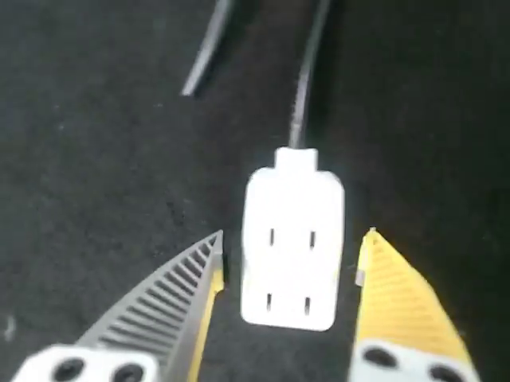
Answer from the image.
The actual length of the white plug at 292,222 is close to 5.3 centimetres.
Width-wise, the white plug at 292,222 comes in at 2.9 centimetres.
Of the black cloth at 123,170 and the white plug at 292,222, the one with the larger depth is the black cloth.
